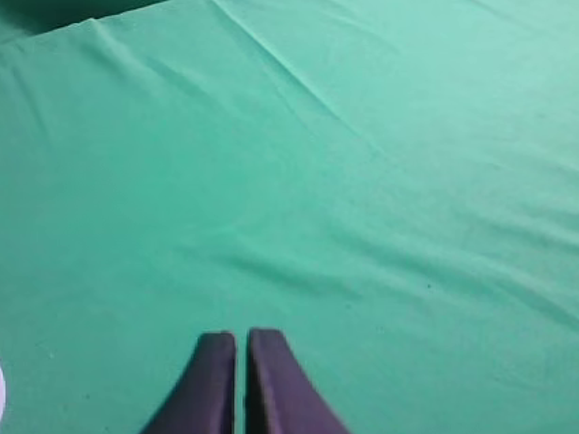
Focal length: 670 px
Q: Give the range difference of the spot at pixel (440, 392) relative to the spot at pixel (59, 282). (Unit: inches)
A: About -2.3in
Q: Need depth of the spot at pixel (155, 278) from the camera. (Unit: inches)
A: About 17.2in
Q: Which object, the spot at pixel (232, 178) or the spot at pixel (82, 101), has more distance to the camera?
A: The spot at pixel (82, 101)
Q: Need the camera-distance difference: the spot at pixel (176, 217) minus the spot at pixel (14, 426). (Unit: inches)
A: About 4.7in
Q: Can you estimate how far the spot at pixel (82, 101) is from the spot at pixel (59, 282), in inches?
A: About 8.7in
